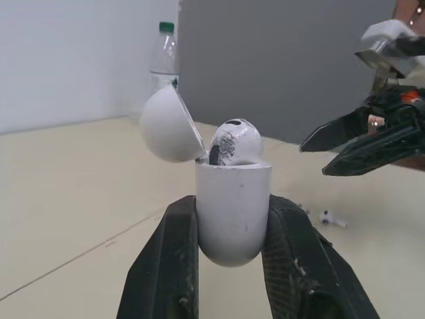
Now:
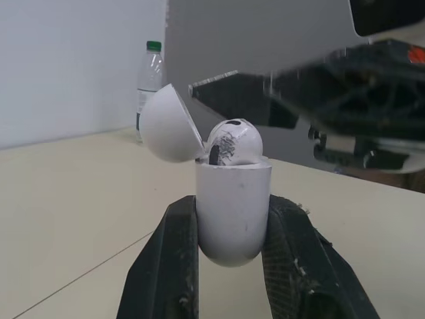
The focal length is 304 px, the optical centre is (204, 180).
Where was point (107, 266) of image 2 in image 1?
[118, 241]
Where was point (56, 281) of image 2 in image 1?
[68, 255]
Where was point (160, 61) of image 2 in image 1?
[173, 43]
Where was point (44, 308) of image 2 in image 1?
[56, 279]
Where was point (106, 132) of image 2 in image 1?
[119, 116]
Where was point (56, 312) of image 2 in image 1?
[67, 283]
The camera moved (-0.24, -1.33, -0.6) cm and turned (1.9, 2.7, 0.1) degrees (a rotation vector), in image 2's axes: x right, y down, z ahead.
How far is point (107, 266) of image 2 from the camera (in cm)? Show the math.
In image 1: (118, 241)
Lens distortion: small
With the camera's turn undone = (118, 241) rotated by (-1.9, -2.7, -0.1) degrees = (102, 253)
Disparity in y = 253 - 266 = -13 px
Pixels from centre = 253 - 180 = 73 px
Depth = (focal length * move down - pixels from centre * move ahead) / disparity = (304 * (-1.33) - 73 * (-0.6)) / (-13) = (-404.32 - (-43.8)) / (-13) = -360.52 / (-13) = 27.7 cm
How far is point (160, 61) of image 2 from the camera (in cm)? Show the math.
In image 1: (173, 43)
Lens distortion: small
With the camera's turn undone = (173, 43) rotated by (-1.9, -2.7, -0.1) degrees = (159, 54)
Disparity in y = 54 - 61 = -7 px, too small to triangulate
Depth by eye ≈ 66.2 cm
